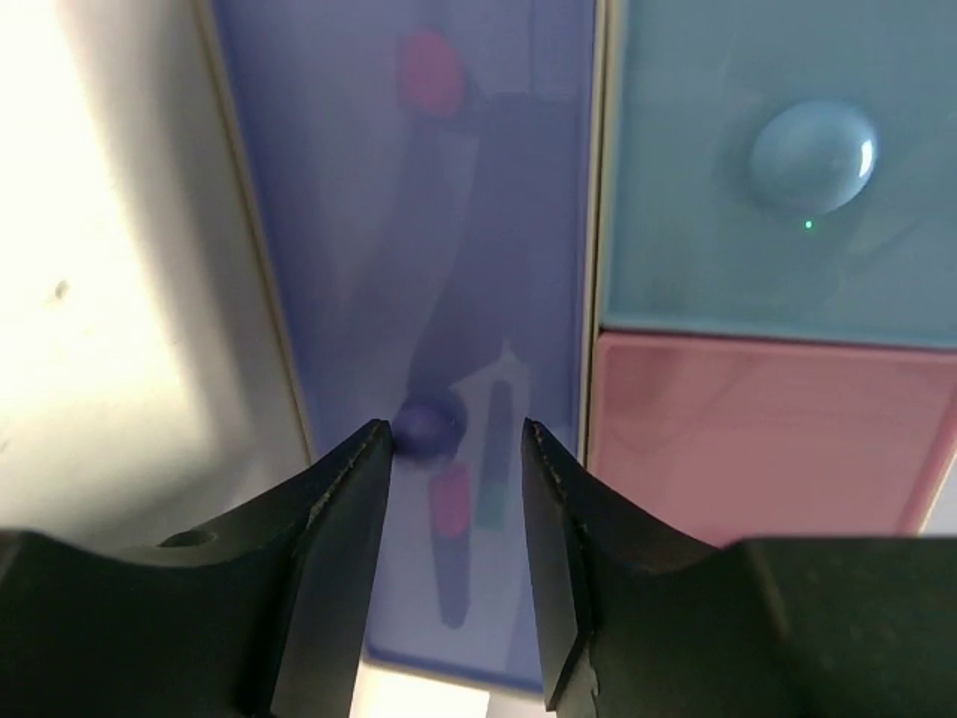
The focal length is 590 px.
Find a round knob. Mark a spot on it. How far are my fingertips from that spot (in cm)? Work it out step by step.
Where the fingertips would meet: at (454, 433), depth ≈ 14.9 cm
Round knob: at (815, 153), depth ≈ 10.1 cm
Forward = object depth − fingertip depth = 10.1 − 14.9 = -4.8 cm
Right of the fingertips ≈ 6.5 cm
Down from the fingertips ≈ -5.4 cm
Total distance = √(forward² + right² + down²) = √((-4.8)² + 6.5² + (-5.4)²) = 9.7 cm
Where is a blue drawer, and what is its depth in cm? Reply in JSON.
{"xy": [782, 190], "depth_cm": 10.7}
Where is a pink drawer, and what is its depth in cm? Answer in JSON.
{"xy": [736, 440], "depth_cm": 13.9}
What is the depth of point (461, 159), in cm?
11.5
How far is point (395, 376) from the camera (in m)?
0.146
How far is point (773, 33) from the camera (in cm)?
9.7
